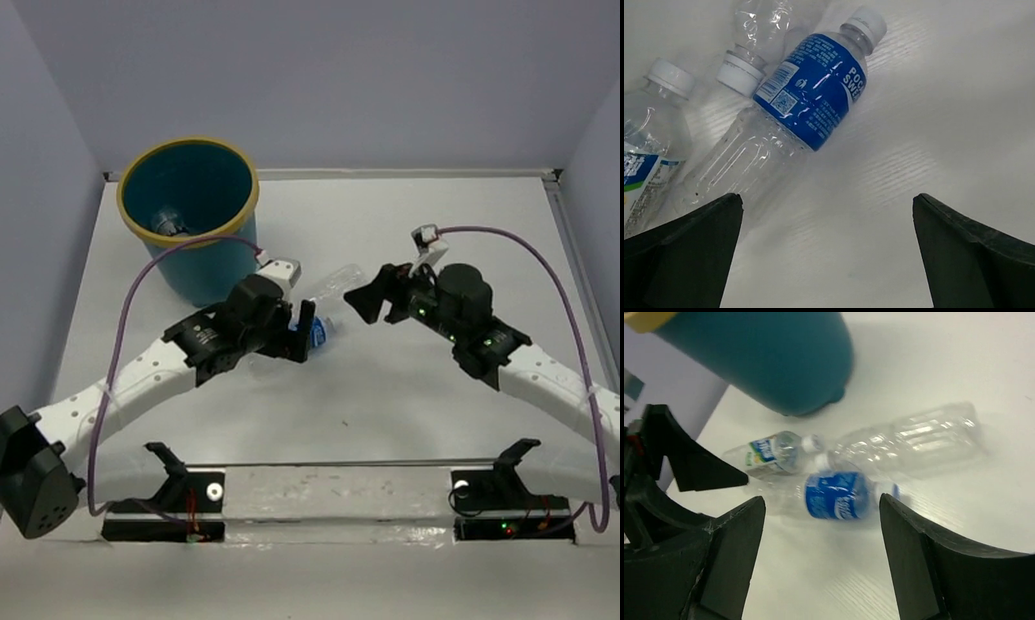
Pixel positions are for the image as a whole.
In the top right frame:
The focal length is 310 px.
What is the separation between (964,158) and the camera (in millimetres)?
305

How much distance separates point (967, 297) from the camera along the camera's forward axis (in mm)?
86

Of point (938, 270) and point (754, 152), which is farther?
point (754, 152)

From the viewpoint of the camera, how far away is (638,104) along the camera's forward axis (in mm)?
210

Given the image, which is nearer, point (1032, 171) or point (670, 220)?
point (670, 220)

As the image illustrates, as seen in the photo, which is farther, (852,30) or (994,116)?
(994,116)

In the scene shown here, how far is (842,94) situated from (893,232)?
15.0cm

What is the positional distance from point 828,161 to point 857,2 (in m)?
0.146

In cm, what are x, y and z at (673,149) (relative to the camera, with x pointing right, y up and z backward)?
(-10.8, 0.3, -21.8)

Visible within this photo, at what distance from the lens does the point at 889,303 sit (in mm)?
301

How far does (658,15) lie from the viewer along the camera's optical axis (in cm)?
25.6

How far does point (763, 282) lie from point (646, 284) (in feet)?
0.724

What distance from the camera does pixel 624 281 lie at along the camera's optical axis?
7.0 cm

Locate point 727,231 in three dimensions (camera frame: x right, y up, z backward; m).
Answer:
(-0.044, -0.033, -0.132)

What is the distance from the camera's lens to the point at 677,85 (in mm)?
220

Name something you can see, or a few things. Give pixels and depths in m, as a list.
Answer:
- blue-label bottle (814, 89): 0.216 m

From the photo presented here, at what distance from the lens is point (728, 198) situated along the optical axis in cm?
13.8

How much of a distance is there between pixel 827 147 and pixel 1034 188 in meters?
0.229
